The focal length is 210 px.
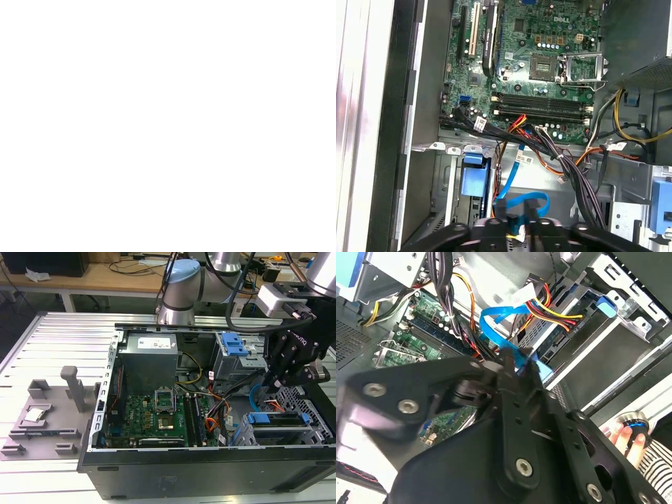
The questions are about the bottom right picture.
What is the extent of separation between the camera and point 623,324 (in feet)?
0.729

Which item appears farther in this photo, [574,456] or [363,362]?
[363,362]

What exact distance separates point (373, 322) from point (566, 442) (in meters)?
0.338

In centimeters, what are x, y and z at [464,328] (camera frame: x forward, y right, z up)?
(27.0, -5.1, 6.3)

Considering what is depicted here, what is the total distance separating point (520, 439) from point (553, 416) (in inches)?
1.31

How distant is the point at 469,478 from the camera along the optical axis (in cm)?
6.0

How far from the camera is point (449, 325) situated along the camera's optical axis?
12.67 inches

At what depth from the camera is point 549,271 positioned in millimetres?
298

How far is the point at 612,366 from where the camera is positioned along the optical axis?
0.234m

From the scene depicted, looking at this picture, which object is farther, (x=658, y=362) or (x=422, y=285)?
(x=422, y=285)

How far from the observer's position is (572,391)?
0.282 metres

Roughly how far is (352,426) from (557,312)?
0.180 m

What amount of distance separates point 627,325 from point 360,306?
368 mm

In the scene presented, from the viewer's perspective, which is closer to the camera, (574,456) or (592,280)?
(574,456)

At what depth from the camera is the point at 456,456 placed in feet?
0.211

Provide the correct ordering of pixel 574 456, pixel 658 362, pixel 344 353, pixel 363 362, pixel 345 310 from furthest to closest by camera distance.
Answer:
pixel 345 310 > pixel 363 362 > pixel 344 353 > pixel 658 362 > pixel 574 456

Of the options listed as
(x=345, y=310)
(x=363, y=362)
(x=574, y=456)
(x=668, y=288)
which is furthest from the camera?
(x=345, y=310)

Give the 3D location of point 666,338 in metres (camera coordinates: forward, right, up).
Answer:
(0.170, 0.135, 0.032)

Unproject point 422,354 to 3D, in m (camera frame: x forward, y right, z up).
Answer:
(0.352, -0.135, 0.038)

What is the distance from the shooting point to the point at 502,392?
96 millimetres

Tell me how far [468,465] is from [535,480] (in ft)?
0.067

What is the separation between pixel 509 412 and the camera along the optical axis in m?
0.084

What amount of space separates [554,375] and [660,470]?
1.590ft
